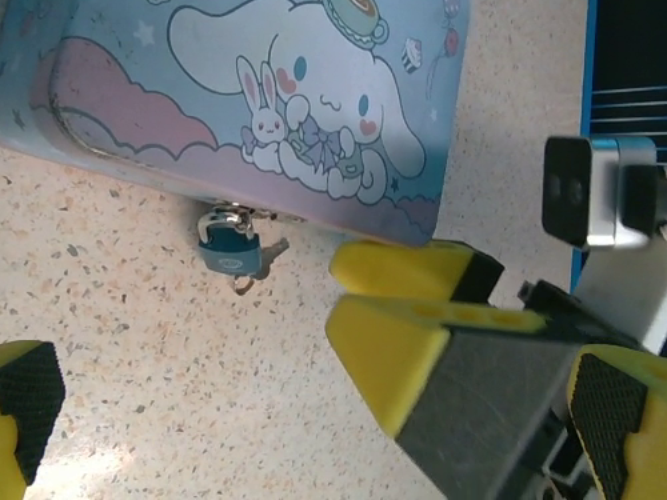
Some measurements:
How much should the hand move in the plane perpendicular to the gripper's axis to point right at the flat rectangular tin box at (238, 34)?
A: 0.9 in to the right / 1.6 in down B: 0.9 in to the right / 1.6 in up C: 0.9 in to the left / 1.6 in down D: 0.9 in to the left / 1.6 in up
D
What side-to-side motion aligns the claw with the padlock at (228, 243)?
A: 1.4 in to the left B: 1.4 in to the right
A
Distance from the jaw tips to the flat rectangular tin box at (238, 34) along the approach axis?
A: 2.1 in B: 3.4 in
B
